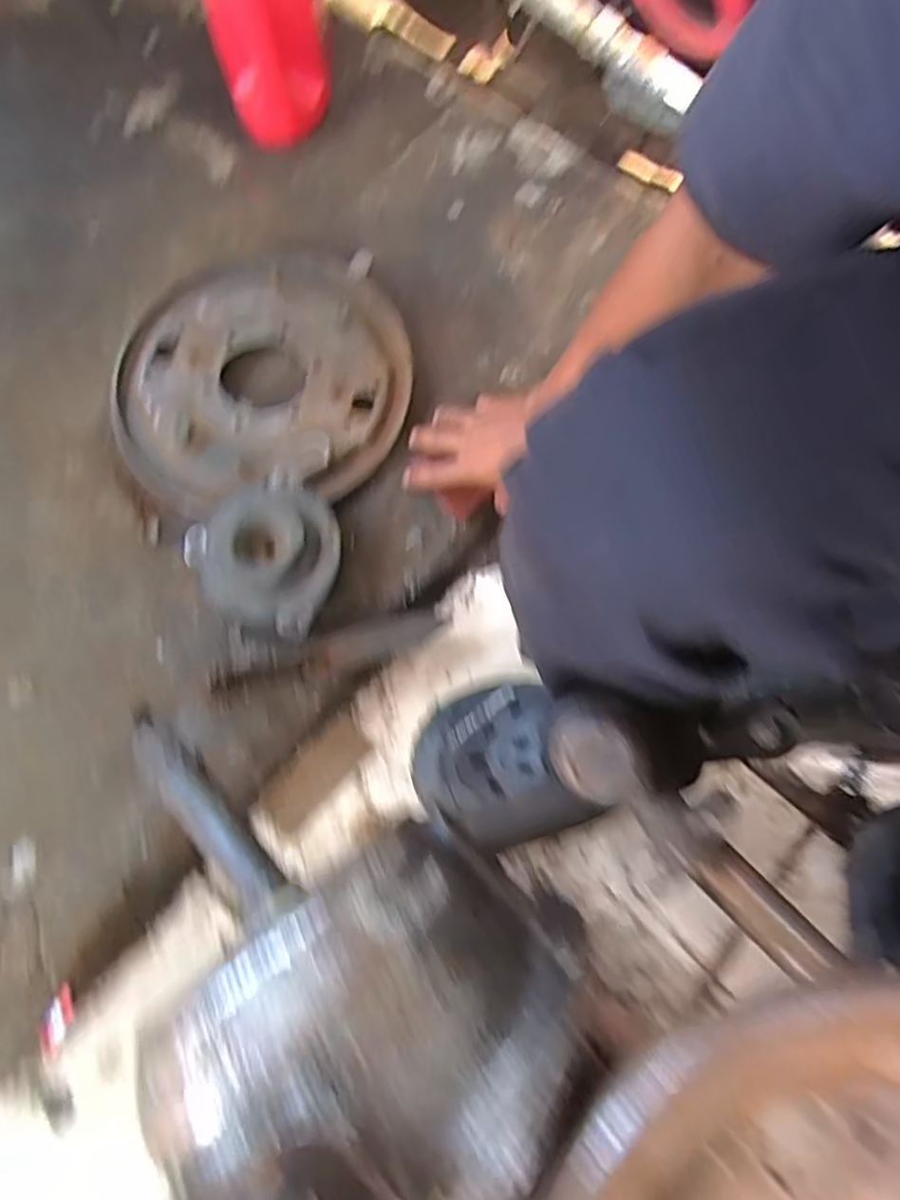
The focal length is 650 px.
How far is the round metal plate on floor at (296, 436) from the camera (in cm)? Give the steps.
Edges: (110, 389), (413, 389)
Physical span ≈ 31.4 cm
Span in the image = 413 - 110 = 303 px
Depth = focal length · physical span / span in the image = 650 · 31.4 / 303 = 67.4 cm
